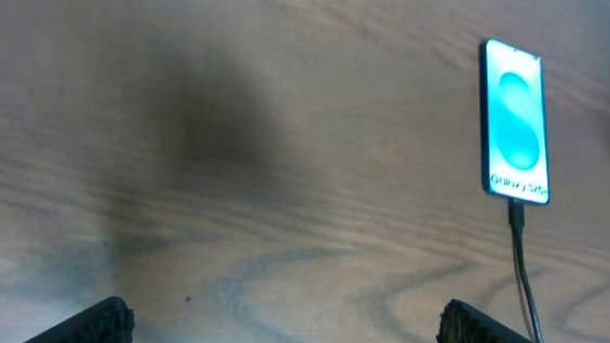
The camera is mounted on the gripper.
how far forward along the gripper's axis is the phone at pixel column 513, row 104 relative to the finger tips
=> 26.6 cm
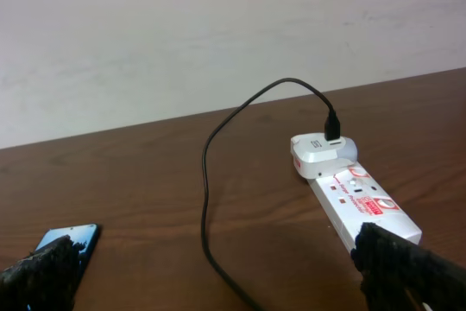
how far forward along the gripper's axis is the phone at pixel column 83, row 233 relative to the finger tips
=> 20.0 cm
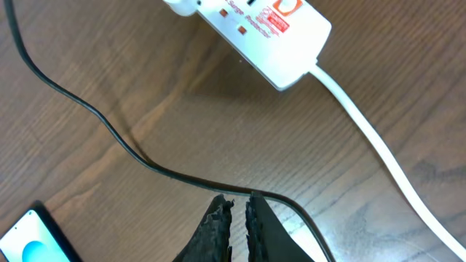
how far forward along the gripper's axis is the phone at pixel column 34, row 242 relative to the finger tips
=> 11.0 cm
